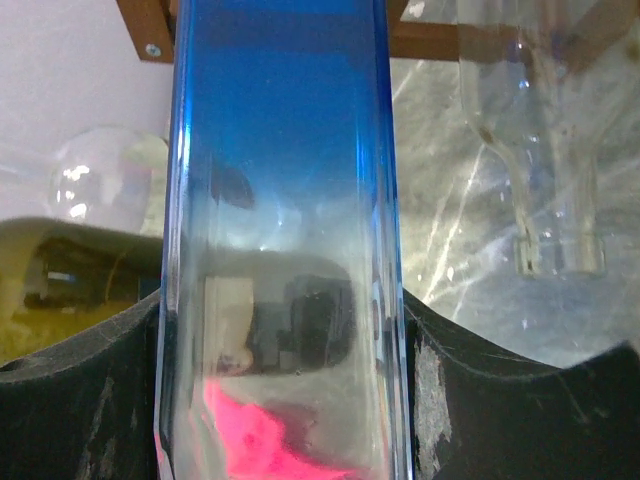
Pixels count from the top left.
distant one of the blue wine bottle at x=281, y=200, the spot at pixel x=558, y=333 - The spot at pixel x=558, y=333.
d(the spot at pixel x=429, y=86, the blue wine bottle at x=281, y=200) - 0.222 m.
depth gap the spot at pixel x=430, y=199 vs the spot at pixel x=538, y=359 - 0.054 m.
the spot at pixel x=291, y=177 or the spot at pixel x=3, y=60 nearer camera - The spot at pixel x=291, y=177.
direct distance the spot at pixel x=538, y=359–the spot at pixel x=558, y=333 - 0.017 m.
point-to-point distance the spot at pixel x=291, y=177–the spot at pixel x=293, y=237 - 0.015 m.
